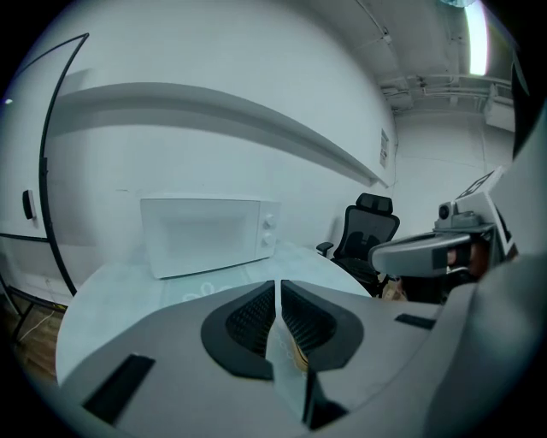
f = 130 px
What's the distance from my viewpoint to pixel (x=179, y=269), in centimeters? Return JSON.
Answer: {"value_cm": 33.0}
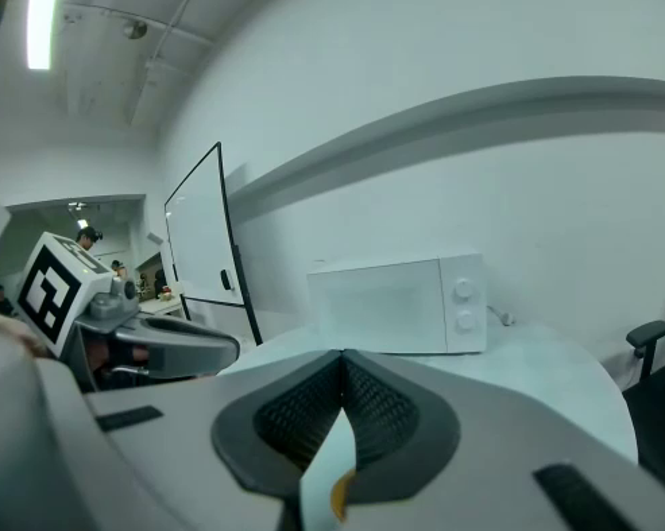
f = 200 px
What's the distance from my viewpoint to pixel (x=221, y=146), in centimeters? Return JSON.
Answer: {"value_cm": 116.5}
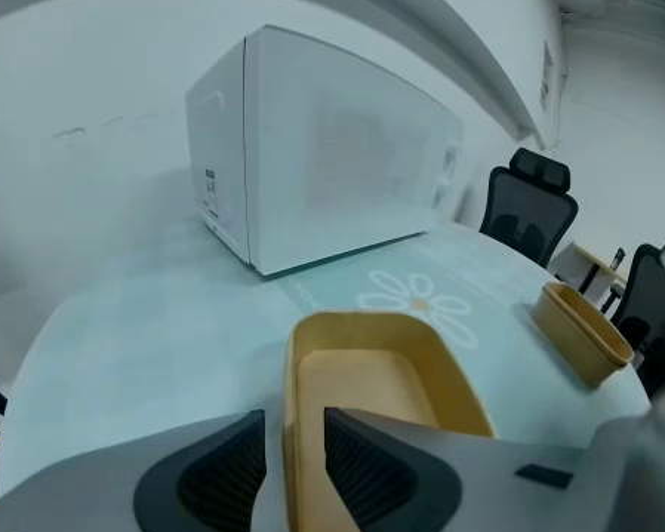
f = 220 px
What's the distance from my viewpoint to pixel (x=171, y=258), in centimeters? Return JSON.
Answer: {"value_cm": 27.8}
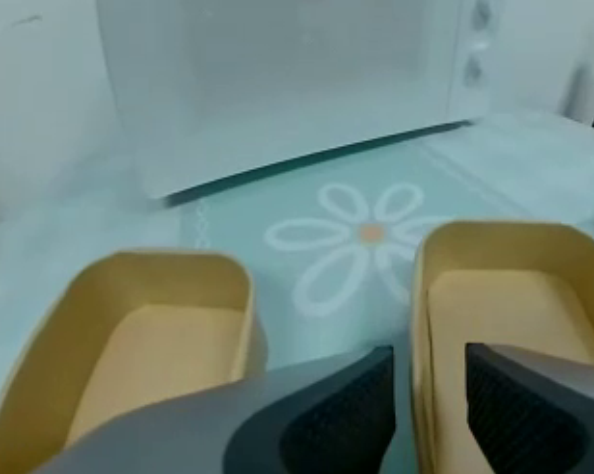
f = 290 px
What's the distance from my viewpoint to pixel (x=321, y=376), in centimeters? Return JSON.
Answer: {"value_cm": 9.3}
